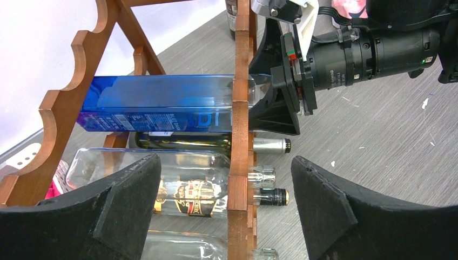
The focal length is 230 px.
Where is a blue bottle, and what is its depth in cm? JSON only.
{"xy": [164, 103], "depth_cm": 30.6}
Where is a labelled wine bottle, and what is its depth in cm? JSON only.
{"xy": [177, 246], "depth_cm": 24.4}
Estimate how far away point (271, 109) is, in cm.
25.3
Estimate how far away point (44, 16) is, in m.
0.46
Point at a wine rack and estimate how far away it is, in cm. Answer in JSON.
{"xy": [24, 185], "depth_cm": 21.2}
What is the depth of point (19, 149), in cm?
55.4
